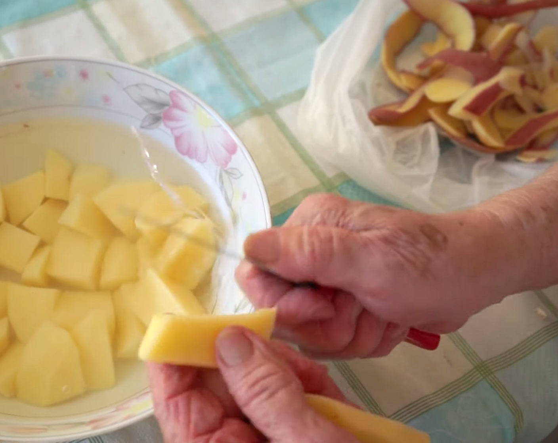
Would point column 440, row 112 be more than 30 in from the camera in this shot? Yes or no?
no
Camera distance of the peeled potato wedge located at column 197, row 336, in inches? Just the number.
13.4
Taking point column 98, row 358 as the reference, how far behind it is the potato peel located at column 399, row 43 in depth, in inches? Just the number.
6.0
